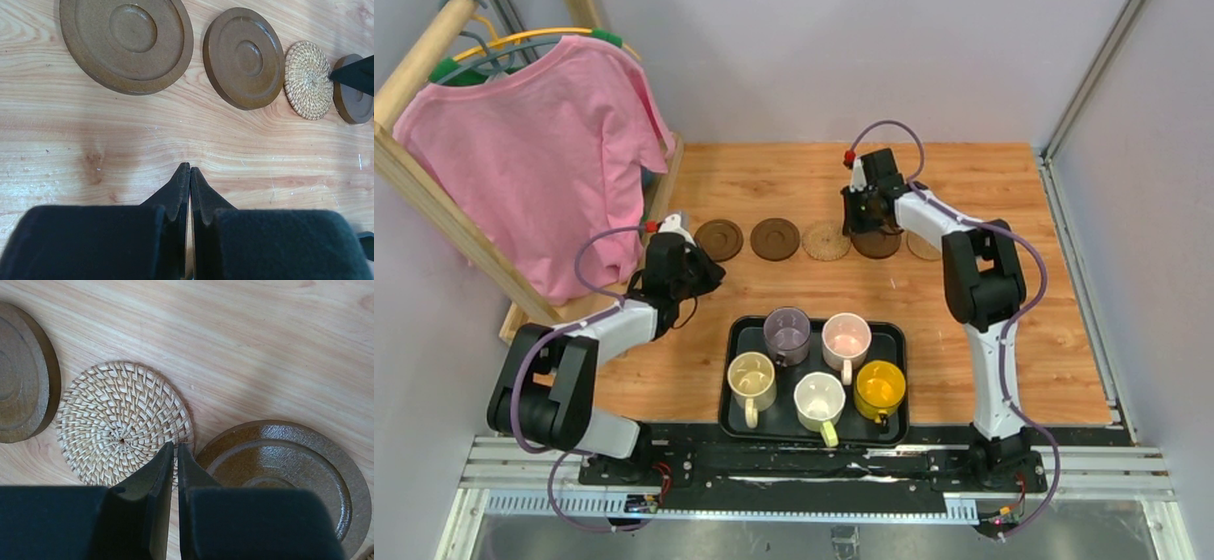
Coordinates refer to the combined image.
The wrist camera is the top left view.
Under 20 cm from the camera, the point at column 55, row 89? Yep
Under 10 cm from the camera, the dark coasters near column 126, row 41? Nope
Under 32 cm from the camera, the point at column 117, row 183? Yep
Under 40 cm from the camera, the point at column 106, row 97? Yep
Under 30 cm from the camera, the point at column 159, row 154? Yep
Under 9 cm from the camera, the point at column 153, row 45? Nope
